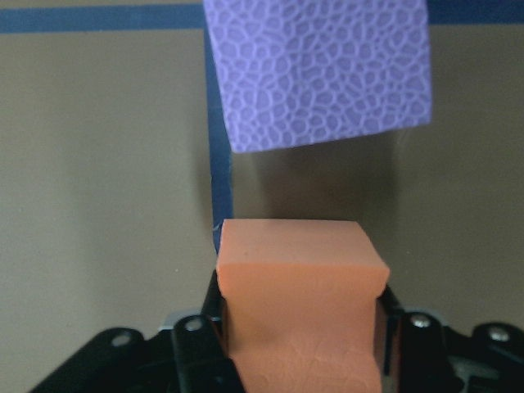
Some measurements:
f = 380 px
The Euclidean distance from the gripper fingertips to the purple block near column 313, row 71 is 90 mm.
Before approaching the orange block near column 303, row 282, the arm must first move 1 mm right and 14 mm up.
